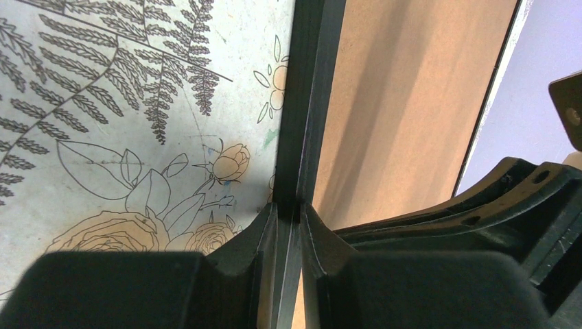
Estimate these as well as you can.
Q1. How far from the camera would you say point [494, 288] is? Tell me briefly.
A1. Point [494, 288] appears at a camera distance of 0.031 m.

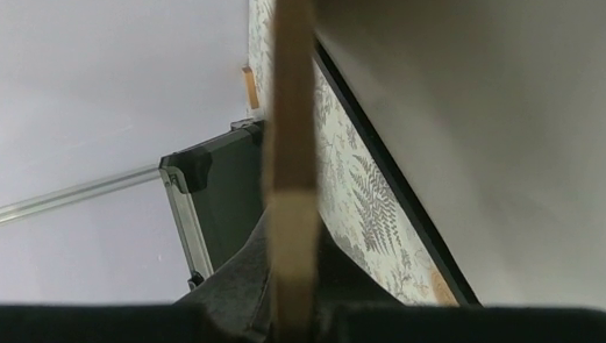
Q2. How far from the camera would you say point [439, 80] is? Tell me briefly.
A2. Point [439, 80] appears at a camera distance of 0.283 m.

